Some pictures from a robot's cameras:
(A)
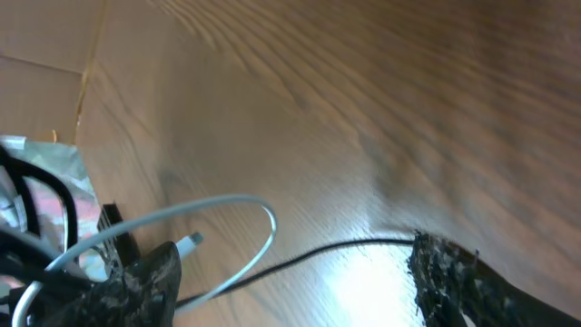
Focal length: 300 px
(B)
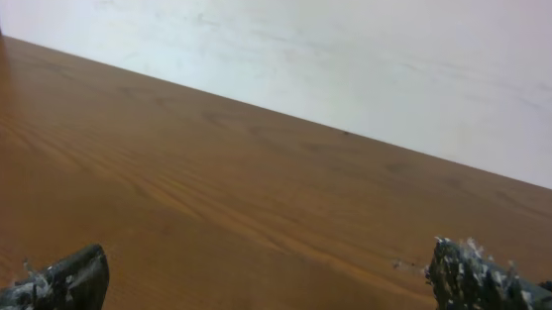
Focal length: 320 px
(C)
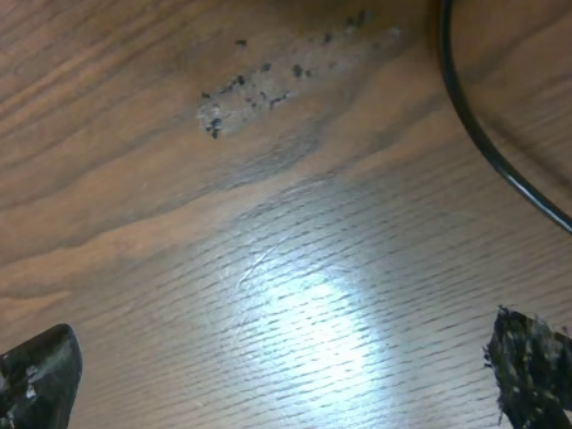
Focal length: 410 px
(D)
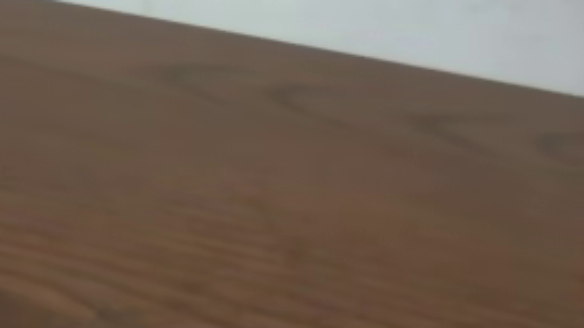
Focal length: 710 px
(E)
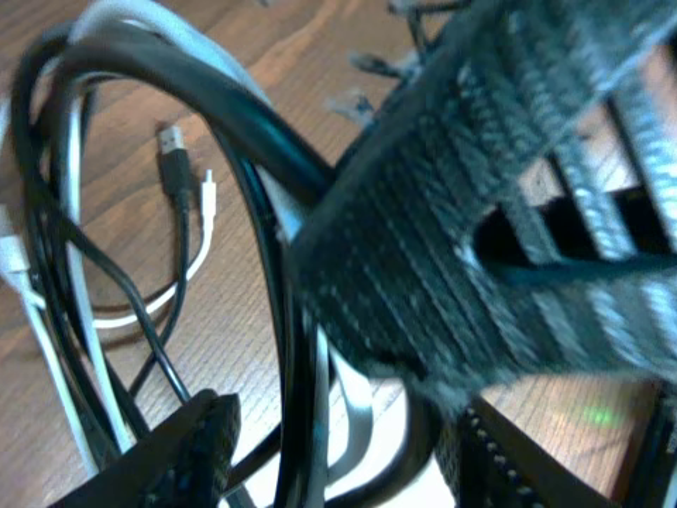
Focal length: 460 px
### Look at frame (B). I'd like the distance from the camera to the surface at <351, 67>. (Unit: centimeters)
57.3

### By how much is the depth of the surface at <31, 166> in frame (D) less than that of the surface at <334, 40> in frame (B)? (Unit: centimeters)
17.4

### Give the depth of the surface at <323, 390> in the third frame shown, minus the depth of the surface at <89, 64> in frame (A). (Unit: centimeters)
-53.2

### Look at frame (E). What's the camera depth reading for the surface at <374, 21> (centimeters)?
31.1

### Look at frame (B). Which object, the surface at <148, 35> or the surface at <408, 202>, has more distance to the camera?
surface at <148, 35>

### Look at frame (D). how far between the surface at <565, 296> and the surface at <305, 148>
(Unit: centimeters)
17.3

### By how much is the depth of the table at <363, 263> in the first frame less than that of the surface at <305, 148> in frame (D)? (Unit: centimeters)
24.5

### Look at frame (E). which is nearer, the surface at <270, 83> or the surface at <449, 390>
surface at <449, 390>

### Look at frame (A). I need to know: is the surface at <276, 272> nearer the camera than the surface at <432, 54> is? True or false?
false

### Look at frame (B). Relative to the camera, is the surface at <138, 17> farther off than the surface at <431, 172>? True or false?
true

